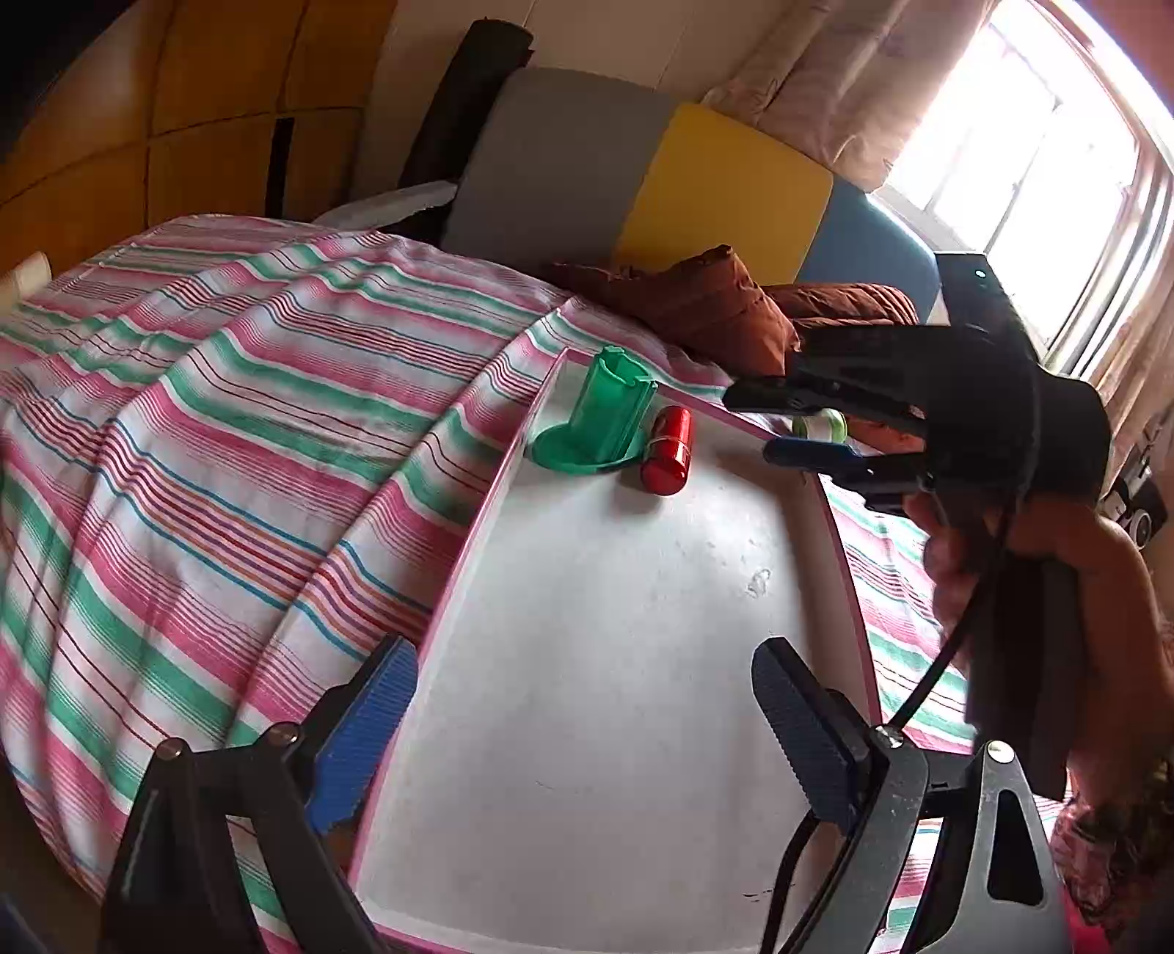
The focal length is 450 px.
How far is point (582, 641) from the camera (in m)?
0.176
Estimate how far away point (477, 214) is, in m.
0.809
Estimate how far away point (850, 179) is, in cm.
67.9
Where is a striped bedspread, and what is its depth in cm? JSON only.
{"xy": [258, 425], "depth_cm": 19.7}
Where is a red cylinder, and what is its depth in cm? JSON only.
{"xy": [670, 442], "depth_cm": 24.5}
